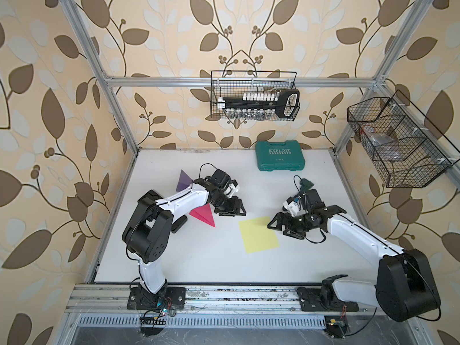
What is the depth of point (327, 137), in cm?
119.8
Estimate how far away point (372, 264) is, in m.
0.479
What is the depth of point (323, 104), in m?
1.042
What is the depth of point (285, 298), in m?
0.755
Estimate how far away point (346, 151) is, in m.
1.195
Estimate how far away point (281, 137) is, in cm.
120.0
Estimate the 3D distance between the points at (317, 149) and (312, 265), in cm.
66.9
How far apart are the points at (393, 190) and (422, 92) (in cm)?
37.5
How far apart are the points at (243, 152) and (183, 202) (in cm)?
72.2
